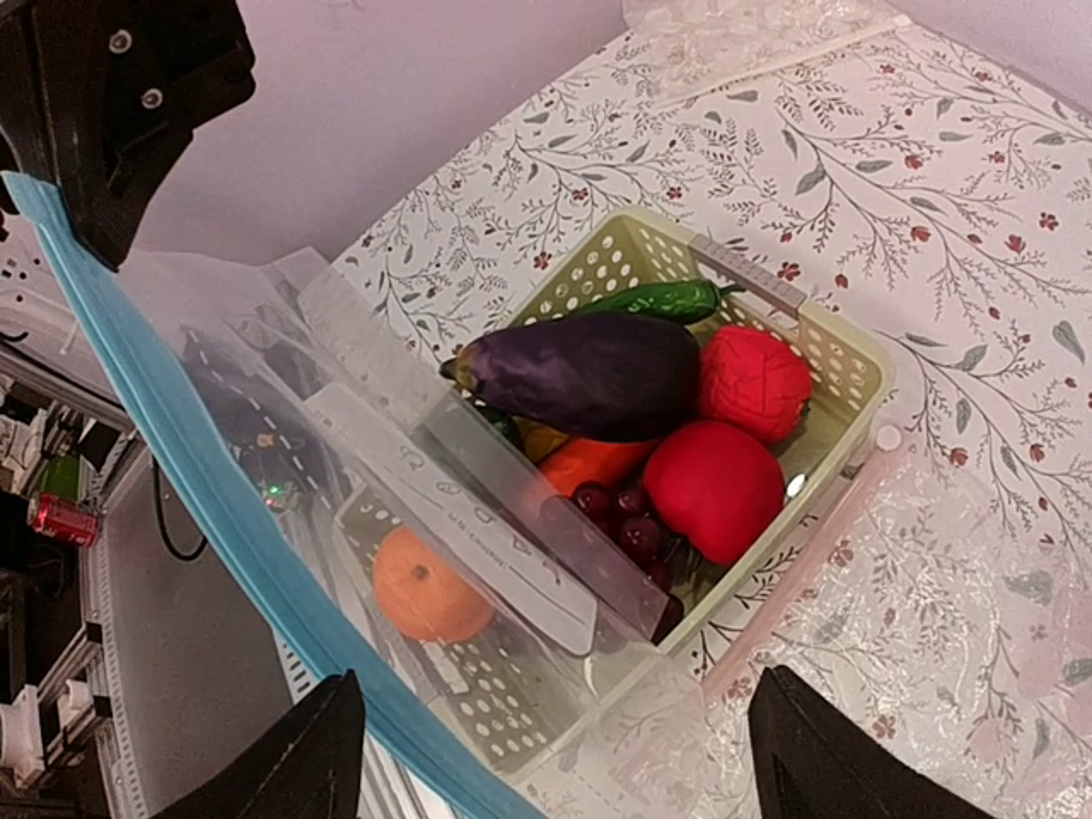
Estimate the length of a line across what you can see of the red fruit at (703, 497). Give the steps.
True span ≈ 6.0 cm
Endpoints: (674, 530), (754, 441)
Span in the image = sqrt((754 - 674)^2 + (530 - 441)^2) = 120 px
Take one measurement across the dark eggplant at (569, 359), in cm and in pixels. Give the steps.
True span ≈ 6.4 cm
Endpoints: (569, 316), (569, 434)
Span in the image = 434 - 316 = 118 px
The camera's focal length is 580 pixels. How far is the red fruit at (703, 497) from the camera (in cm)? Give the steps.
Distance = focal length * true span / span in the image = 580 * 6.0 / 120 = 29.0 cm
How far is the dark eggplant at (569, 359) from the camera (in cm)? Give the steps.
Distance = focal length * true span / span in the image = 580 * 6.4 / 118 = 31.5 cm
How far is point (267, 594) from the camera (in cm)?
8.5
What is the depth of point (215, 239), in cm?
59.3
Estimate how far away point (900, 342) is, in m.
0.327
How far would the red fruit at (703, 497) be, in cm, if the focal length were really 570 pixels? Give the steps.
Distance = focal length * true span / span in the image = 570 * 6.0 / 120 = 28.5 cm
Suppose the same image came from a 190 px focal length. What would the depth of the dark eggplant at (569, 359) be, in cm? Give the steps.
Distance = focal length * true span / span in the image = 190 * 6.4 / 118 = 10.3 cm
